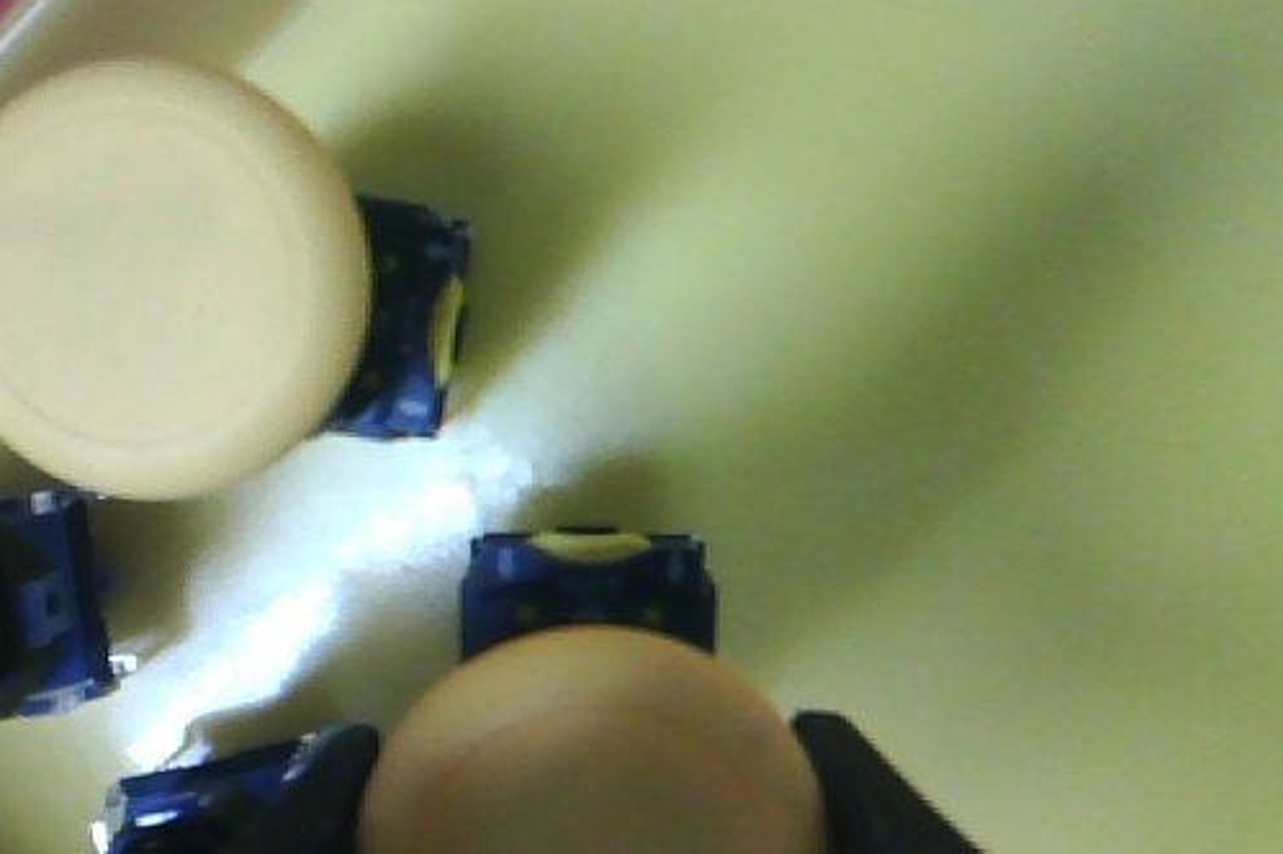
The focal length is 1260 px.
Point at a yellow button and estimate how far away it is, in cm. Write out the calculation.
Pixel: (152, 284)
Endpoints: (28, 94), (272, 460)
Span in the image = √((272 − 28)² + (460 − 94)²) = 440 px
Real span ≈ 3.8 cm
Distance = focal length × real span / span in the image = 1260 × 3.8 / 440 = 10.9 cm
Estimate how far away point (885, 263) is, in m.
0.181
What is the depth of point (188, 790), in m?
0.166
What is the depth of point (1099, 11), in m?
0.176
